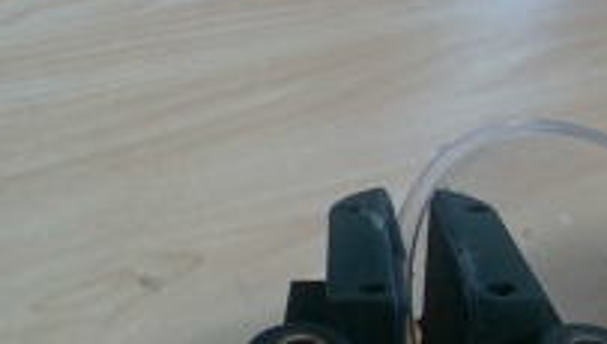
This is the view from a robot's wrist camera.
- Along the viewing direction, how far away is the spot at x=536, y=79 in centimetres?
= 35.5
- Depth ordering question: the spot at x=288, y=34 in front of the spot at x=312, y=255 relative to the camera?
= no
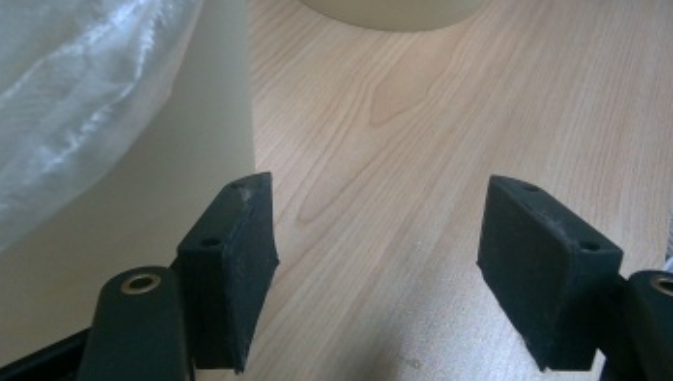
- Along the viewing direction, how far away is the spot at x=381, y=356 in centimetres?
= 13.2
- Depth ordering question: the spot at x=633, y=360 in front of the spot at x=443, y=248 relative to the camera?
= yes
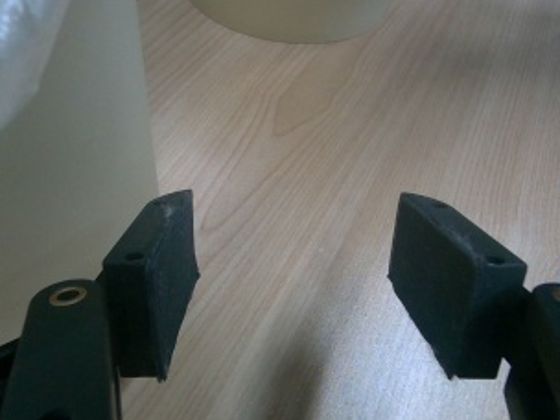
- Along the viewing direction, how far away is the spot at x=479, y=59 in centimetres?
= 23.2
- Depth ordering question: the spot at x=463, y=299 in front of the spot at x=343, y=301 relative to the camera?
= yes
